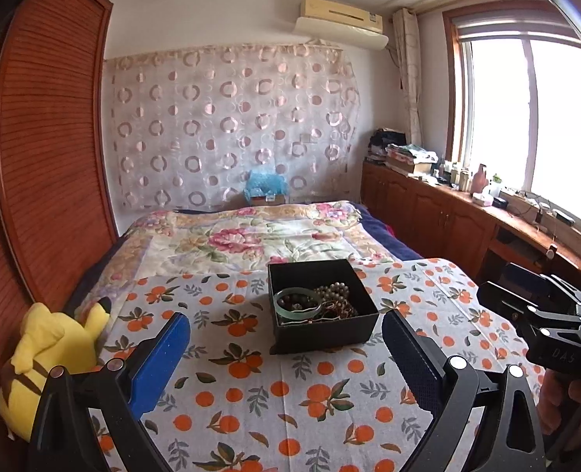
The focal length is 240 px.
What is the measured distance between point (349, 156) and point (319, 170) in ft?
1.14

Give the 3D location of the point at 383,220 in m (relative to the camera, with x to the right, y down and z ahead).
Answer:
(0.843, -0.147, 2.075)

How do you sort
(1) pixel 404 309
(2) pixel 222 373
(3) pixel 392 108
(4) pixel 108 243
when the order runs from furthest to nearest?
(3) pixel 392 108 → (4) pixel 108 243 → (1) pixel 404 309 → (2) pixel 222 373

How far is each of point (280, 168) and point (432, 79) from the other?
5.609 ft

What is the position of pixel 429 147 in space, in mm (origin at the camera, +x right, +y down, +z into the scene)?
(1276, -825, 1836)

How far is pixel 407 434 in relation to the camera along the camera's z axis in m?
0.17

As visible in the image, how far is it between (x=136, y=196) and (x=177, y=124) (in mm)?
755

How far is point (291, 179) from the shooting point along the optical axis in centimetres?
220.4

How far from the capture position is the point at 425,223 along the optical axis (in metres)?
1.56

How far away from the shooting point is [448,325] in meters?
0.31

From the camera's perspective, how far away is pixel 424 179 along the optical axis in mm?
1571

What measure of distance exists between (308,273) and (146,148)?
204.4cm

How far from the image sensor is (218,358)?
26.7 cm

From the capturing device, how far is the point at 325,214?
1.49 m

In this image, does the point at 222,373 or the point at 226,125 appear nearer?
the point at 222,373

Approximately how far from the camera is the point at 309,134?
6.725 ft

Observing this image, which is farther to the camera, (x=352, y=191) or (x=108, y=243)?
(x=352, y=191)

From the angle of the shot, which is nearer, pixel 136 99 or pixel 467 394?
pixel 467 394

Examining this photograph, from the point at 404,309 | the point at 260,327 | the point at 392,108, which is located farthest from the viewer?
the point at 392,108

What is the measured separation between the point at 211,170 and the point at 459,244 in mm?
2009

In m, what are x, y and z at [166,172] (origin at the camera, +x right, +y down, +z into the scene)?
(-1.095, -0.573, 1.876)

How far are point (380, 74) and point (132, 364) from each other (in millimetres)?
2684

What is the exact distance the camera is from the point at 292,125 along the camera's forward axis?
6.539ft
